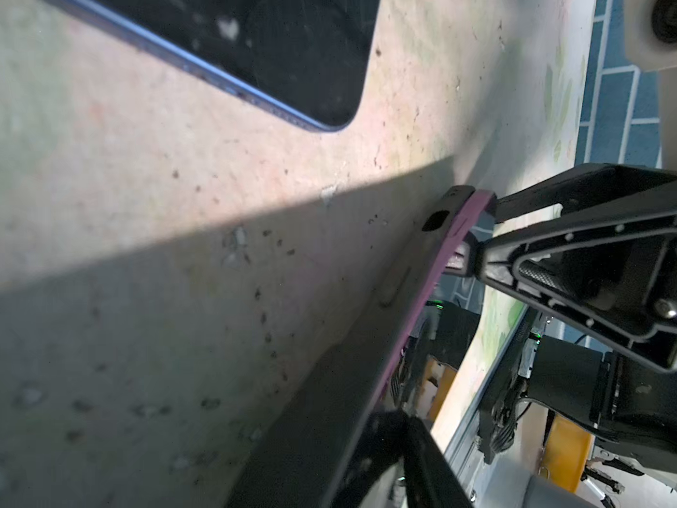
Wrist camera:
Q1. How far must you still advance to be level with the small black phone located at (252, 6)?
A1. 0.011m

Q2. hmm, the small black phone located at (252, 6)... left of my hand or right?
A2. left

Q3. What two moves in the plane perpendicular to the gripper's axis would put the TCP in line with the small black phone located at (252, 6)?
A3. 0.017m to the left, then 0.098m up

